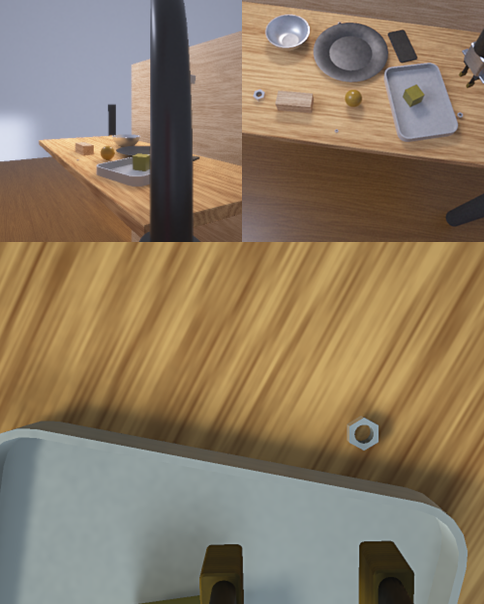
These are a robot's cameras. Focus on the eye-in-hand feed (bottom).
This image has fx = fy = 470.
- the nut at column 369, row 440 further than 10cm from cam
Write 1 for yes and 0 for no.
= 1
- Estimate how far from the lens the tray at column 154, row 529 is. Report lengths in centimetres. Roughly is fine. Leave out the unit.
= 28
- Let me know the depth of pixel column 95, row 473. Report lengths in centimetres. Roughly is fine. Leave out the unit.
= 28
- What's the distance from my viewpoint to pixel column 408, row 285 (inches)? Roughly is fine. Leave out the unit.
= 10
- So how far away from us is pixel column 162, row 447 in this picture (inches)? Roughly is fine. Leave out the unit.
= 10
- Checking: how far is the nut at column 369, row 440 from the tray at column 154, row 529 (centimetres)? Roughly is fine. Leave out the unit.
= 13
